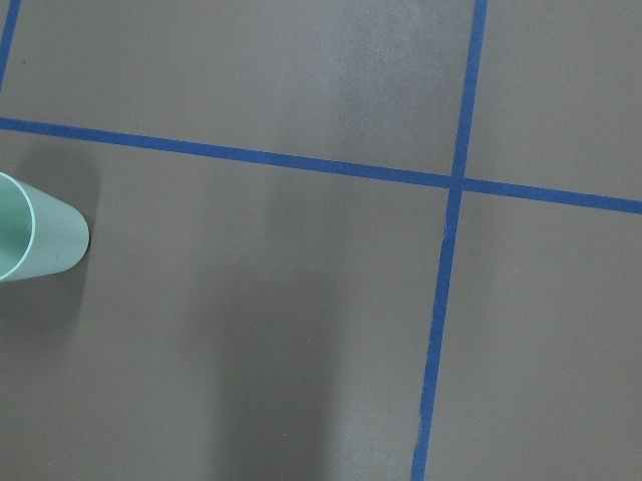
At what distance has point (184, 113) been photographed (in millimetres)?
393

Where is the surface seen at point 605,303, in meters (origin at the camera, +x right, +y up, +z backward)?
(0.225, -0.051, -0.367)

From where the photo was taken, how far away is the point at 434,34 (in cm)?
38.9

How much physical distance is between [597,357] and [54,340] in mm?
439

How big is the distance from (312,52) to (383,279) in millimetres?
200

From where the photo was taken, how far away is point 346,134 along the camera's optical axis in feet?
1.266

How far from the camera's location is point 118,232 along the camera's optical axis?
1.274 feet

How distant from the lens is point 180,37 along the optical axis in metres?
0.398

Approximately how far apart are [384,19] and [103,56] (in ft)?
0.800

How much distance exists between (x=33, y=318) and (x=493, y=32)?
45.2 centimetres

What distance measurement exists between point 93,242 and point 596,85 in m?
0.437

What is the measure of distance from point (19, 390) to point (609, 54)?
0.561 m

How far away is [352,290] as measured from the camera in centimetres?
37.6

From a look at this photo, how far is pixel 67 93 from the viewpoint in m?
0.399

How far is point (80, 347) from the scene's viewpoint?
1.254ft

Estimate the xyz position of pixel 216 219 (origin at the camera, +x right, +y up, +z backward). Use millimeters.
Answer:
(-88, 16, -386)

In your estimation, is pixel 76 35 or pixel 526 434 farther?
pixel 76 35

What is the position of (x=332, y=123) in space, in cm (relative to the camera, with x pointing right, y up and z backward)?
(0.9, 9.6, -38.7)

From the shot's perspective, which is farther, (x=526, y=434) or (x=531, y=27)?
(x=531, y=27)

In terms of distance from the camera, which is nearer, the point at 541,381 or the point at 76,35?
the point at 541,381

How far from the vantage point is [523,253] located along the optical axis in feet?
1.222
